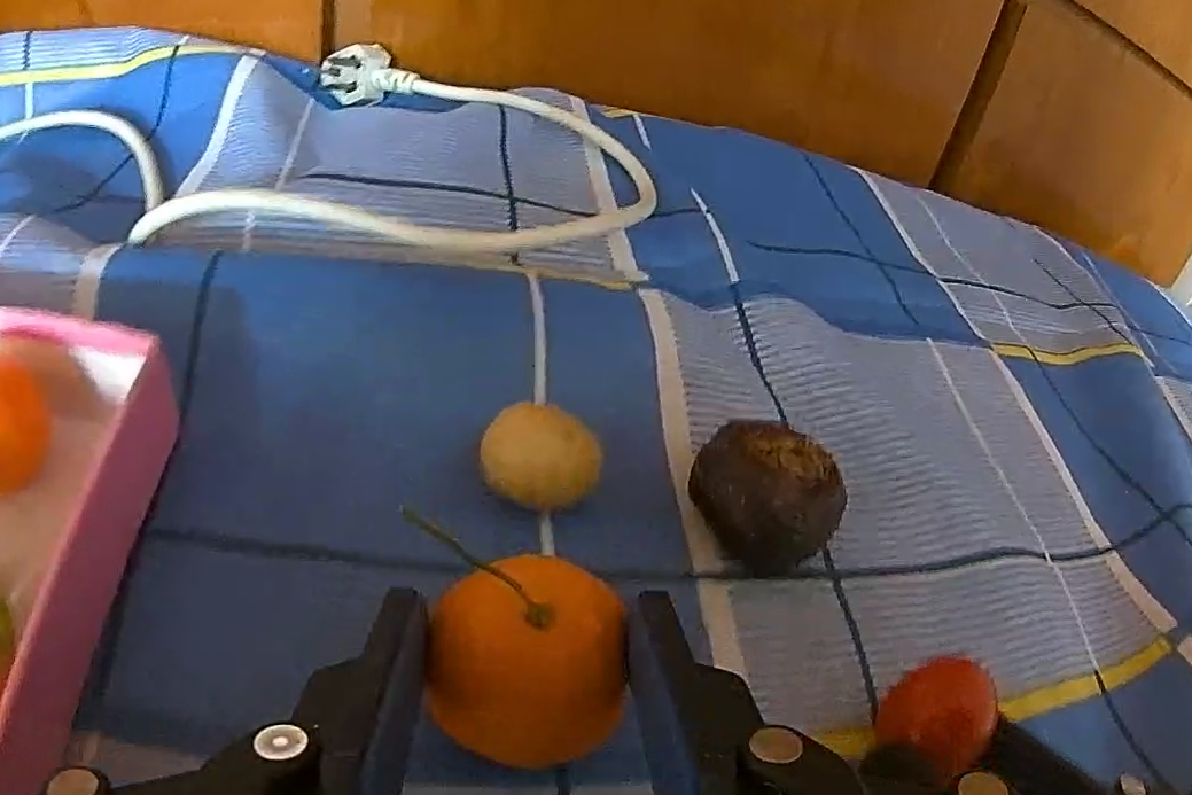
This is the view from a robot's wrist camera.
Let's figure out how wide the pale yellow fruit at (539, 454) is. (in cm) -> 2.8 centimetres
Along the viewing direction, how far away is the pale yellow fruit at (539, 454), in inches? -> 6.3 inches
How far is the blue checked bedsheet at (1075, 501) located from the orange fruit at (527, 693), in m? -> 0.229 metres
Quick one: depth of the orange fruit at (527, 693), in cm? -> 11.0 centimetres
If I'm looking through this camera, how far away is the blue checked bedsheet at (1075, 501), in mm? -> 205 millimetres
